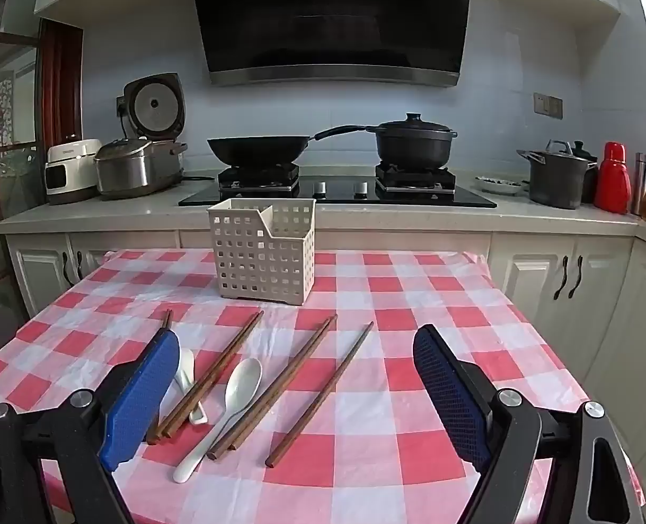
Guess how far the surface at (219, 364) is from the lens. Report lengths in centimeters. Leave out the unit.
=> 34.4
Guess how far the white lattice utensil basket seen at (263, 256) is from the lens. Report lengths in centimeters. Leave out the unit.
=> 47.1
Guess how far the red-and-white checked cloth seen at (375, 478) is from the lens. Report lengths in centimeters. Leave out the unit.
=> 22.4
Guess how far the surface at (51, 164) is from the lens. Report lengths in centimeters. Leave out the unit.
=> 82.5
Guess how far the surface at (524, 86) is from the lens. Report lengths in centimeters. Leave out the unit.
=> 104.8
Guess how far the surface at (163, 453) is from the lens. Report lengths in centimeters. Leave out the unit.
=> 23.1
